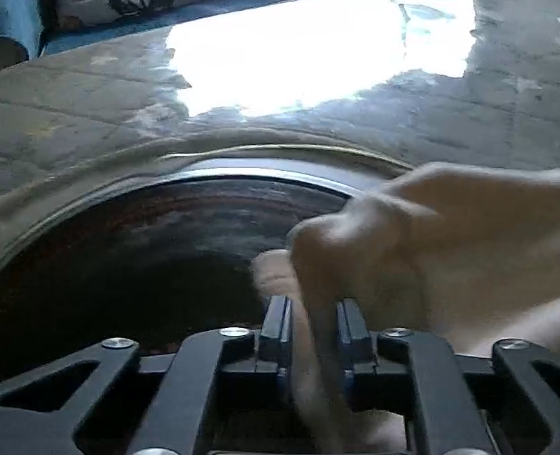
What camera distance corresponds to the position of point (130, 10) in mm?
1353

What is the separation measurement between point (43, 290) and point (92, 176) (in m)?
0.09

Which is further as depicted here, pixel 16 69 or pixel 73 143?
pixel 16 69

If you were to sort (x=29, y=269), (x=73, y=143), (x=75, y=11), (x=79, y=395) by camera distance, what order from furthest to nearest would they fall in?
(x=75, y=11), (x=73, y=143), (x=29, y=269), (x=79, y=395)

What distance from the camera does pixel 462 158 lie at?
275 mm

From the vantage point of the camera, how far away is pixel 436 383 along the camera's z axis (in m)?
0.09

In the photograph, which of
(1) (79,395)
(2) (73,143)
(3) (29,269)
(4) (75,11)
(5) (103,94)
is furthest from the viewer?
(4) (75,11)

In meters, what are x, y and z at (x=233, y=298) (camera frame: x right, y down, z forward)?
(-0.020, 0.030, 0.225)

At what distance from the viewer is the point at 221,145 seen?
1.016 ft

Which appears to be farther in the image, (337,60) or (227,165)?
(337,60)

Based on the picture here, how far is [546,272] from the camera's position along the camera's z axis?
0.574 feet

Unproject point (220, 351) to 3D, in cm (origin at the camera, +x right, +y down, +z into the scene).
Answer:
(-1.2, 2.4, 10.1)

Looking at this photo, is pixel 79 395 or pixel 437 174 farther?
pixel 437 174

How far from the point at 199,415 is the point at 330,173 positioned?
0.714 feet

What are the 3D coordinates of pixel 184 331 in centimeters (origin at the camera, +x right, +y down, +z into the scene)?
(-3.9, 4.2, 21.3)

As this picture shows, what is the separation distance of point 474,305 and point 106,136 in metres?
0.24

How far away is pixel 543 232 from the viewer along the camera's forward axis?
18.4 cm

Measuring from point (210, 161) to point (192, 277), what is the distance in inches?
3.42

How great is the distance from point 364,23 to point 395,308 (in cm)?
32.8

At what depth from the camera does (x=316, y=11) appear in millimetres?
453

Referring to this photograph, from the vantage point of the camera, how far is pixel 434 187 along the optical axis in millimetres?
187

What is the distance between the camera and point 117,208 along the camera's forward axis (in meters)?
0.27

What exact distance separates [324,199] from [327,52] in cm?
16.7
